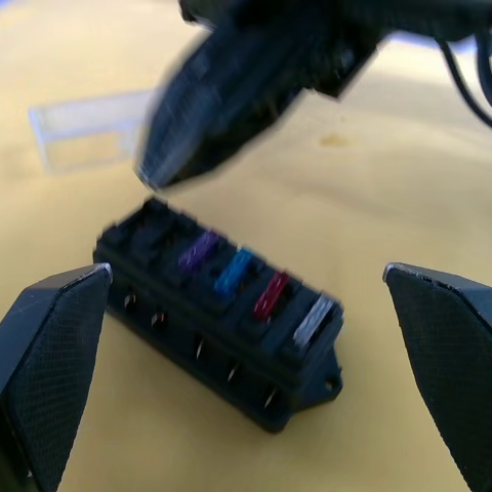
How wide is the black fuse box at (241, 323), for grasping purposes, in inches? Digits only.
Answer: 1.9
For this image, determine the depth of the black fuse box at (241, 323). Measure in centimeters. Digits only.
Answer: 12.8
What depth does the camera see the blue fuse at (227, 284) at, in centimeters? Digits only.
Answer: 13.6
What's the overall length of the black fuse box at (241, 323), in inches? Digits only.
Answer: 4.0
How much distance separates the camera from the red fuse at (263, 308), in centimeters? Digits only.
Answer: 13.1
